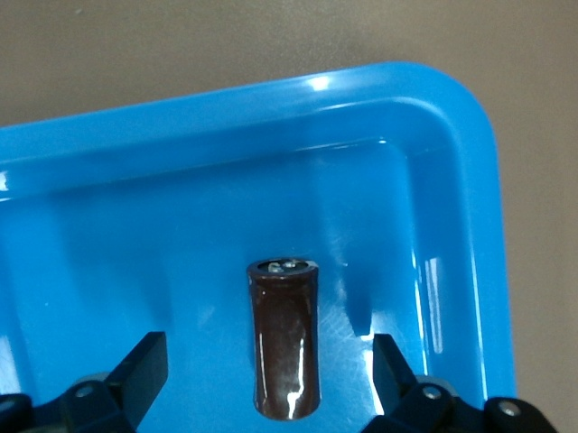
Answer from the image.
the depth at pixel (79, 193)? 6.3 inches
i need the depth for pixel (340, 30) 5.9 inches
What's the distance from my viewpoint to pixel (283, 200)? 6.2 inches
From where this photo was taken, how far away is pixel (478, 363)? 5.3 inches
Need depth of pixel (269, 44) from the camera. 6.0 inches
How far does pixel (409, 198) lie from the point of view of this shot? 6.1 inches
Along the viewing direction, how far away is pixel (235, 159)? 6.1 inches
